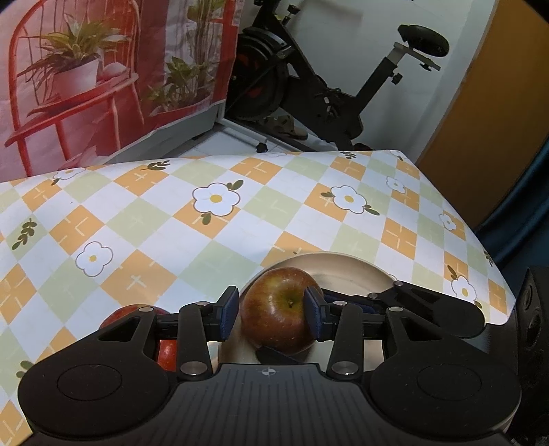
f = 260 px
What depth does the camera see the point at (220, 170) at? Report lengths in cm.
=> 33.2 centimetres
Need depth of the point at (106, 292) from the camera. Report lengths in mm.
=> 197 millimetres
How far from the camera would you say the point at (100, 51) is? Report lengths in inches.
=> 17.6 inches
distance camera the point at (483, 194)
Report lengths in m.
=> 0.598 metres
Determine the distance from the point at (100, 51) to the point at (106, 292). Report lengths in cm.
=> 67.2 centimetres
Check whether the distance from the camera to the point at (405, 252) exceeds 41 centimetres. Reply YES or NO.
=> NO
